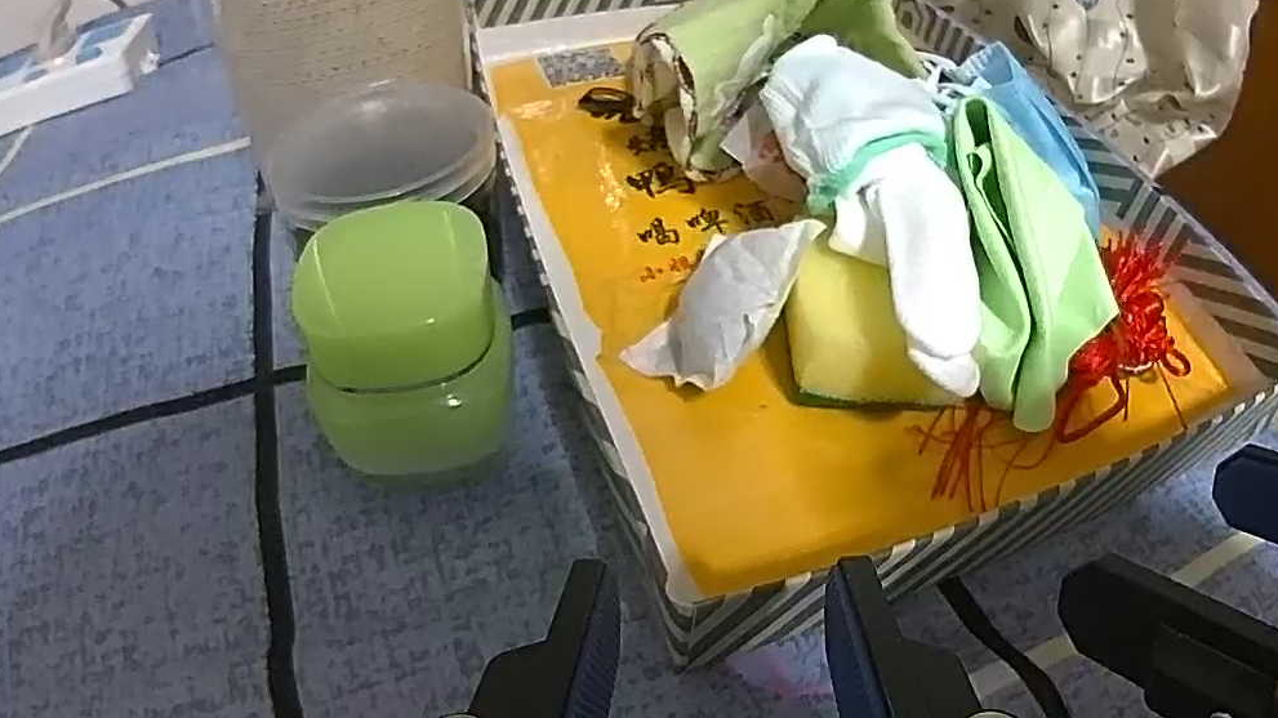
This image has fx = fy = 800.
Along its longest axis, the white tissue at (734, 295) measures 5.8 centimetres.
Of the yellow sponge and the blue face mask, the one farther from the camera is the blue face mask.
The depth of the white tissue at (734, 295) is 21.9 centimetres.
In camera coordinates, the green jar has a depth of 16.6 centimetres.
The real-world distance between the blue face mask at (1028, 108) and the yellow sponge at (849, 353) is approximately 12.0 centimetres.
